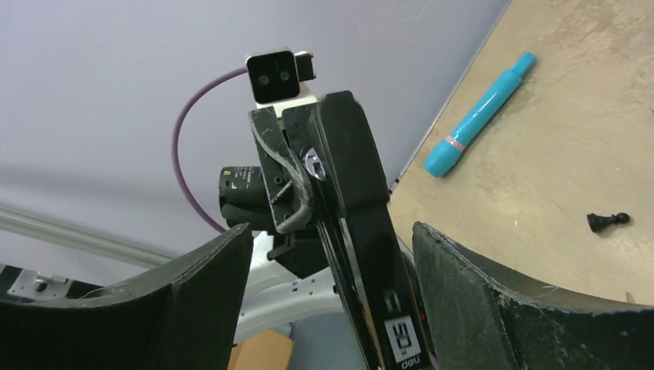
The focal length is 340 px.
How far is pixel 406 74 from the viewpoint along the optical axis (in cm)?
68.7

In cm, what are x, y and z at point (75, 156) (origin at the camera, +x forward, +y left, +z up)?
(59.3, 46.2, 6.0)

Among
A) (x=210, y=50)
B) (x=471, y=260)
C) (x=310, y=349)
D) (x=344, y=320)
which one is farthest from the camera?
(x=310, y=349)

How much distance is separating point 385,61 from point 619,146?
423 millimetres

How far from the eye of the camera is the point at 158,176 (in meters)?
0.64

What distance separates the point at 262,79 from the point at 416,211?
0.42 metres

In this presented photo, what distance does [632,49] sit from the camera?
393mm

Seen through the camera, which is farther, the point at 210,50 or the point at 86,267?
the point at 86,267

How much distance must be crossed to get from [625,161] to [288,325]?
2.457 feet

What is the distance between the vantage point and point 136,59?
0.56m

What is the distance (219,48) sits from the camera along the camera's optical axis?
0.59 metres

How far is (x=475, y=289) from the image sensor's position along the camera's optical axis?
3.51 inches

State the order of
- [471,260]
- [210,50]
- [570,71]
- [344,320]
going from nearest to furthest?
1. [471,260]
2. [570,71]
3. [210,50]
4. [344,320]

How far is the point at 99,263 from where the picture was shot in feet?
2.78

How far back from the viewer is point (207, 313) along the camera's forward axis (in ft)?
0.33

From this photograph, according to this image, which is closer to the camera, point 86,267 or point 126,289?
point 126,289

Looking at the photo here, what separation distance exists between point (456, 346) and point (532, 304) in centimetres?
4.5

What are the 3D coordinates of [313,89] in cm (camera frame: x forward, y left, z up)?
(65.5, 3.9, 19.7)

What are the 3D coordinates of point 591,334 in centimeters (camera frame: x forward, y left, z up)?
(5.4, -4.2, -2.3)

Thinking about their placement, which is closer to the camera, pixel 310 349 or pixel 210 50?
pixel 210 50

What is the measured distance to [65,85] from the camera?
54.9 cm

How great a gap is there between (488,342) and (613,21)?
1.758 feet

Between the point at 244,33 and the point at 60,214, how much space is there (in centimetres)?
48.5
